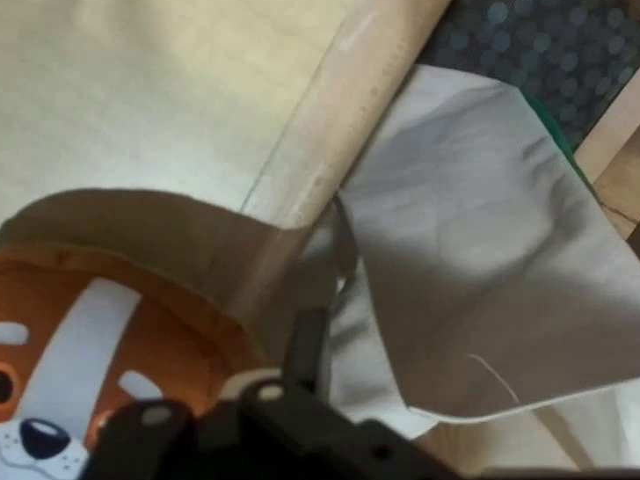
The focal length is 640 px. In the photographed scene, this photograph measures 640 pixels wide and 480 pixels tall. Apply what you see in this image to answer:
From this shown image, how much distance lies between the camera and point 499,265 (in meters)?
0.291

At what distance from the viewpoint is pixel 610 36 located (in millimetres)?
489

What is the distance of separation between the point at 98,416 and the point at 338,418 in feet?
0.359

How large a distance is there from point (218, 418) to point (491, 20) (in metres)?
0.432

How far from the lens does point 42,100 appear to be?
0.214m

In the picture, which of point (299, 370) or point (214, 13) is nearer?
point (299, 370)

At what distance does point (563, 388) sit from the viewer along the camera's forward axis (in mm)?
204

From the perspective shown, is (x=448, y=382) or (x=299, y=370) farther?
(x=448, y=382)

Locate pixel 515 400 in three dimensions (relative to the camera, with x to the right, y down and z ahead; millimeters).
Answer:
(65, 53, 207)

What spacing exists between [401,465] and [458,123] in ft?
1.115

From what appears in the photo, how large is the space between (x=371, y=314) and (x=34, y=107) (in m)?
0.130

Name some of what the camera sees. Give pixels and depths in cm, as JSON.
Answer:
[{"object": "toy", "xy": [57, 365], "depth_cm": 19.0}, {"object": "cream tote bag", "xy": [496, 232], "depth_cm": 30.9}]

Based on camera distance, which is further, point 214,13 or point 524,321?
point 524,321

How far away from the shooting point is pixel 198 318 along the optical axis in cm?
20.0

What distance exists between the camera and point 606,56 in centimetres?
49.5

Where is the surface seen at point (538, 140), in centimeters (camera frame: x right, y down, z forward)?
(12.3, -5.6, 35.6)

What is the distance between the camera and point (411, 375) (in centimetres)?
23.5

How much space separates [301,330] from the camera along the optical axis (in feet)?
0.467
